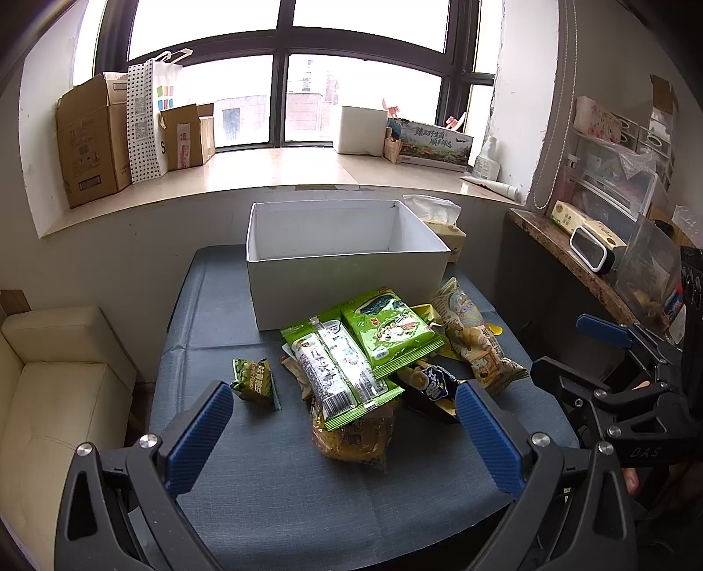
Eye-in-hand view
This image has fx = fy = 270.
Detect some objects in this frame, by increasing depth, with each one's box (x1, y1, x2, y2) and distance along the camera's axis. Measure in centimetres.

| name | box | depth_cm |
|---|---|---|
| green snack bag | [281, 309, 403, 430] | 25.0 |
| bread in plastic wrapper | [311, 398, 400, 472] | 25.9 |
| green snack bag | [341, 288, 444, 378] | 28.1 |
| small green snack packet | [230, 358, 275, 410] | 28.7 |
| white open box | [246, 199, 450, 330] | 32.3 |
| beige snack bag | [431, 278, 528, 395] | 34.3 |
| brown cardboard box | [424, 222, 466, 263] | 53.8 |
| brown cardboard box | [161, 103, 215, 171] | 60.0 |
| clear plastic bottle | [472, 136, 500, 181] | 74.8 |

